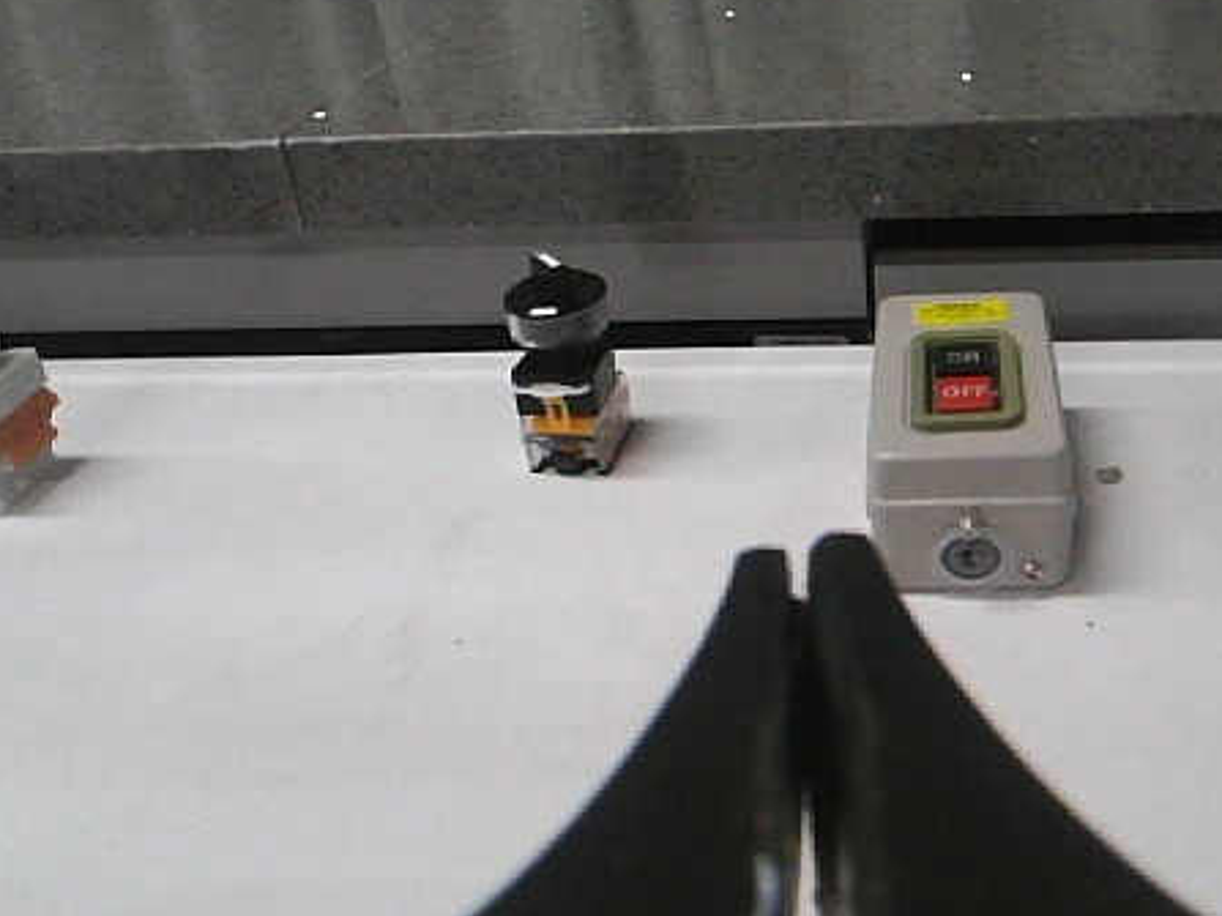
the grey control box camera range ... 0.38 m
